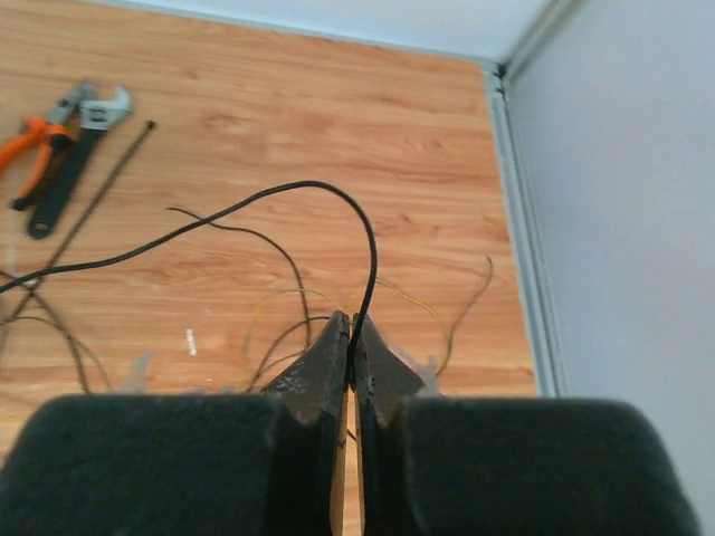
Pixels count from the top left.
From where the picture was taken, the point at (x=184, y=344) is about 421mm away.
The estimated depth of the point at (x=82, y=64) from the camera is 489mm.
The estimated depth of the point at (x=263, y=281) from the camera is 459mm.
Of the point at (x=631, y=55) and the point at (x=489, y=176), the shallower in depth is the point at (x=631, y=55).
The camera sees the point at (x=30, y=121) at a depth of 433mm.
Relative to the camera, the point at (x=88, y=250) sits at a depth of 428mm.
